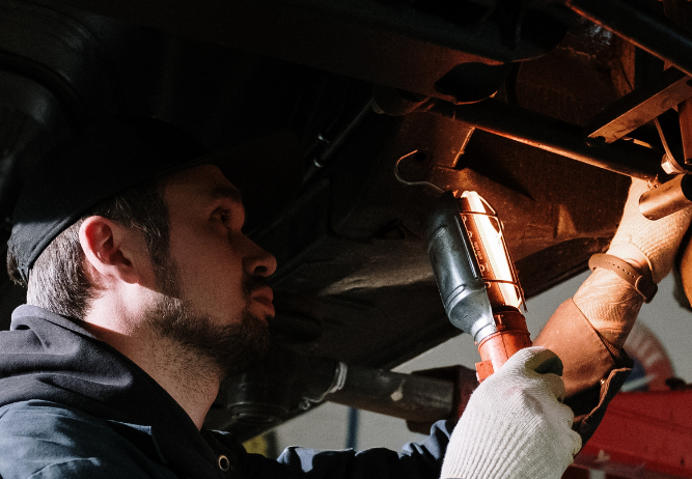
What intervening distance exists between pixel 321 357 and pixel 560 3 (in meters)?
1.28

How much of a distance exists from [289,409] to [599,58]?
106 cm

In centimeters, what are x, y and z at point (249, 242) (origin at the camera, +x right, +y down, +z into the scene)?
(-12, 0, 134)

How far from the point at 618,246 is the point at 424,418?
0.74 metres

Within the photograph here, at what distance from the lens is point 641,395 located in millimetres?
2004

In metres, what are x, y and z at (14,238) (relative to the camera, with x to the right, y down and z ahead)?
(-0.39, 0.00, 1.32)

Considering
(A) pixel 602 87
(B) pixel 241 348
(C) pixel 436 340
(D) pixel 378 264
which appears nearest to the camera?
(B) pixel 241 348

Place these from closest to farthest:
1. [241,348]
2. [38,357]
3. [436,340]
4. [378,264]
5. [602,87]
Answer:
[38,357]
[241,348]
[602,87]
[378,264]
[436,340]

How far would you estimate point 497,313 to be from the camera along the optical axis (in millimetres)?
1207

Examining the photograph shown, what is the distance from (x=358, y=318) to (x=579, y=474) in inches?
21.7

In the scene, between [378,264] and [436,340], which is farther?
[436,340]

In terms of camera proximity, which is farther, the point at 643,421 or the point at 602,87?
the point at 643,421

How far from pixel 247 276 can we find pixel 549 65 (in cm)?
51

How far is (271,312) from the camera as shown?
1.37 metres

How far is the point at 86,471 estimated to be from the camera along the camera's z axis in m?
0.89

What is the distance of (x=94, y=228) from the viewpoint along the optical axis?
1.24 metres

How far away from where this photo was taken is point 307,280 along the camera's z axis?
75.7 inches

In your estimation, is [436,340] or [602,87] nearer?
[602,87]

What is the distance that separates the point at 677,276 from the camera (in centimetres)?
153

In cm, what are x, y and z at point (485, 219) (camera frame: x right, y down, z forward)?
(17, -2, 132)

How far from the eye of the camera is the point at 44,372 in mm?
1050

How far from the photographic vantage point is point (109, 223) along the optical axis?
1.24 m

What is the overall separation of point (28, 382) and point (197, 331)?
24 centimetres
